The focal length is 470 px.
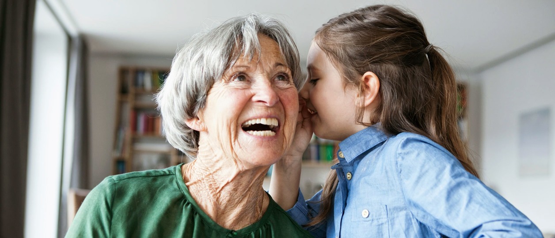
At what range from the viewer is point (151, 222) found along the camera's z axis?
4.12 ft

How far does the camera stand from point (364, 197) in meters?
1.42

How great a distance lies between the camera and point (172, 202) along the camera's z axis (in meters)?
1.31

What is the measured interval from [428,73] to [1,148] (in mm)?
3270

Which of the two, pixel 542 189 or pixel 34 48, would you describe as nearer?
pixel 34 48

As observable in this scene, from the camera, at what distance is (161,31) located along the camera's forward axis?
611 centimetres

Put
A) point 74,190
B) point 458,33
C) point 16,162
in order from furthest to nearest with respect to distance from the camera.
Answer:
1. point 458,33
2. point 16,162
3. point 74,190

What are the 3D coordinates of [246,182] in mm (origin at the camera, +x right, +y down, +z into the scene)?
(-91, 188, 1389)

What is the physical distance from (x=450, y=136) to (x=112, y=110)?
647cm

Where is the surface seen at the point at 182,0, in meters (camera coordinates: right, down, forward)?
(-1.01, -1.27, 5.03)

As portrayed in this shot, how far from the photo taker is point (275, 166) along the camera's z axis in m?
1.77

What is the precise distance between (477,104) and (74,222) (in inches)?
307

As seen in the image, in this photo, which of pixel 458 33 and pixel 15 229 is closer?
pixel 15 229

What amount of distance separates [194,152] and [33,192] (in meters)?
4.38

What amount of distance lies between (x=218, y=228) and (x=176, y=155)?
231 inches

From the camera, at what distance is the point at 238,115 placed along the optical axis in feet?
4.25

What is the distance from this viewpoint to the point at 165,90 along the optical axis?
1454 mm

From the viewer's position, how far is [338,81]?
1626 mm

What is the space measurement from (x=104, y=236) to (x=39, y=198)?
481 cm

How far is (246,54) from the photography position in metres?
1.32

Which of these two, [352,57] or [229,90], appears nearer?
[229,90]

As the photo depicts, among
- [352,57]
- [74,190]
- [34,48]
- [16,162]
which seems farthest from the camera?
[34,48]

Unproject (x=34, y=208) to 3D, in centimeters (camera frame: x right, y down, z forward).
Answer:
(-272, 100, 527)
